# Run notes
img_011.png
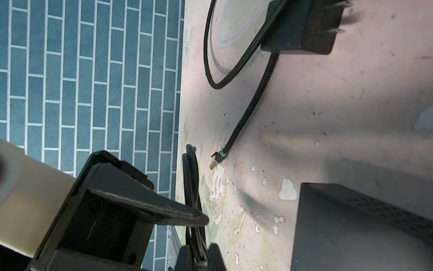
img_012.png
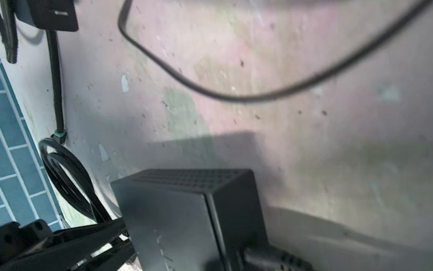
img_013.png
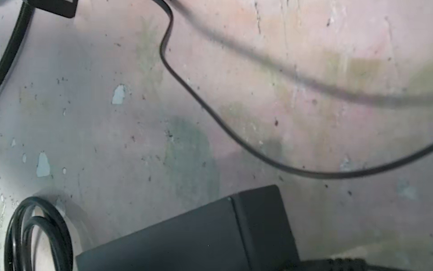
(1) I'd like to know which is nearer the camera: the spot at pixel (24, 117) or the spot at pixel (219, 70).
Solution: spot at pixel (219, 70)
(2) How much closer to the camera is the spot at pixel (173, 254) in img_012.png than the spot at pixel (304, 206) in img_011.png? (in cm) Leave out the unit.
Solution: 2.6
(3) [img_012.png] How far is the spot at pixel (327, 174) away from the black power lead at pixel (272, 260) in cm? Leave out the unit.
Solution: 3.7
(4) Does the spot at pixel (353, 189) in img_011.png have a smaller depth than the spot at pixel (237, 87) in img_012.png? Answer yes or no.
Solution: no
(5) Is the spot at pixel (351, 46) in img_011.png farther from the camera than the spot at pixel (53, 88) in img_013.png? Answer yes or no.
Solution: no
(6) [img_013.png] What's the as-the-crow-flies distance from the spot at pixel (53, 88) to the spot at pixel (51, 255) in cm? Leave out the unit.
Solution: 10.9
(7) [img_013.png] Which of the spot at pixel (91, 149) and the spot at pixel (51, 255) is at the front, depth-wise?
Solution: spot at pixel (91, 149)
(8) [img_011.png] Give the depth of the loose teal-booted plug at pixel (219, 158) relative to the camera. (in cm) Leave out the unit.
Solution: 28.6
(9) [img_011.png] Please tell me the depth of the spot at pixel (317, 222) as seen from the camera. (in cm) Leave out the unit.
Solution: 11.8
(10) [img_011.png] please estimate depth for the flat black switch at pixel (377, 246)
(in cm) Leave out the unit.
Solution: 9.1
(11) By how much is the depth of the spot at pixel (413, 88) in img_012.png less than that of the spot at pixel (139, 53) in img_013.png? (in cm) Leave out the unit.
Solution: 11.8
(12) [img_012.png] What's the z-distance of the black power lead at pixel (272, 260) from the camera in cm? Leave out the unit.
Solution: 7.5
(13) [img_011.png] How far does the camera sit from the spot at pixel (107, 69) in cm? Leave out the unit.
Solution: 58.9
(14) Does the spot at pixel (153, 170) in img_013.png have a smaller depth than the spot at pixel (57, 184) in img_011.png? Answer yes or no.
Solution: no
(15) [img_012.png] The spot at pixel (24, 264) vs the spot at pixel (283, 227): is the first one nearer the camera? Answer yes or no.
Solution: no
